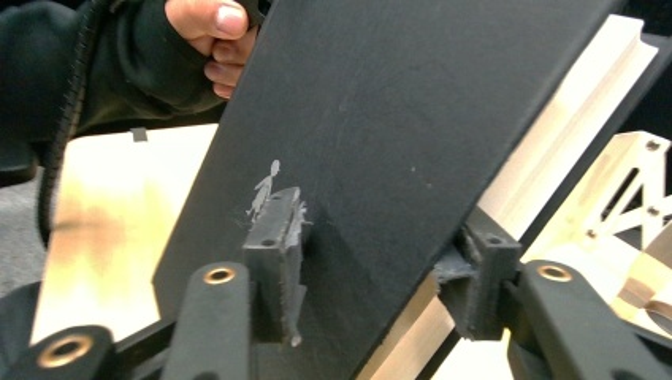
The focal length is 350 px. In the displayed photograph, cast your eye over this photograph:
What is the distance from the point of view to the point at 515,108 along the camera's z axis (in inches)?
2.66

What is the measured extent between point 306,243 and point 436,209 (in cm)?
5.1

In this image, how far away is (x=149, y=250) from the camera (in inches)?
13.02

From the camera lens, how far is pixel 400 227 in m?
0.083

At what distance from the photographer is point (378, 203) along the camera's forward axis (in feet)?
0.294

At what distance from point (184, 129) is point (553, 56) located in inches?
22.27

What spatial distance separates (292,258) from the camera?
7.9 cm

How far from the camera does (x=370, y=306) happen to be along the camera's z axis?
86 mm

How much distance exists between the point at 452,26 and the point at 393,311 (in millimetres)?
78

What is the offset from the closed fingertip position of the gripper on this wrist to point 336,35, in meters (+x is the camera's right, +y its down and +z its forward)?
(-0.008, -0.068, 0.024)

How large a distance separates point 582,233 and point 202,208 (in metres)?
0.385

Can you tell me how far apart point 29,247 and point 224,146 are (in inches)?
52.41

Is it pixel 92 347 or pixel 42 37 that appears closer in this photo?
pixel 92 347

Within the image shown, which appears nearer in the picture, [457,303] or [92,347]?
[92,347]

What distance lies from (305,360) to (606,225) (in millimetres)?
378

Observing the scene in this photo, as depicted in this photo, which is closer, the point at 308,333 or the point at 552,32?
the point at 552,32

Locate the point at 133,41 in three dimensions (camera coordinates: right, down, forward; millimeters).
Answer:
(-141, -103, 239)

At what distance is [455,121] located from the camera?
0.077m

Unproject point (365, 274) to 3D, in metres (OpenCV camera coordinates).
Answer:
(0.008, 0.022, 0.089)

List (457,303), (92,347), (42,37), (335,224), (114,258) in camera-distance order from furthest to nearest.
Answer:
(114,258) → (42,37) → (335,224) → (457,303) → (92,347)

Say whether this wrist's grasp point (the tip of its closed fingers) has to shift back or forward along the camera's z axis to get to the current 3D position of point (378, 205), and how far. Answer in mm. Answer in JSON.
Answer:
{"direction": "back", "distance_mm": 23}

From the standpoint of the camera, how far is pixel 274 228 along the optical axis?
7.9 centimetres

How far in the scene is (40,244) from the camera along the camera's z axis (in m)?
1.134

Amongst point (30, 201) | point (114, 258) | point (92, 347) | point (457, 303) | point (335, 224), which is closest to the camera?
point (92, 347)

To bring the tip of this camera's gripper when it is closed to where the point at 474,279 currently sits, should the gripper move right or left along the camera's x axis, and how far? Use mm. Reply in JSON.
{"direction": "right", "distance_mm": 20}

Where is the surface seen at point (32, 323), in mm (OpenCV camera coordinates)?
(-279, 124, 316)

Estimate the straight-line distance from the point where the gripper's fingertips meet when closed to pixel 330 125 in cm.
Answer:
3.8
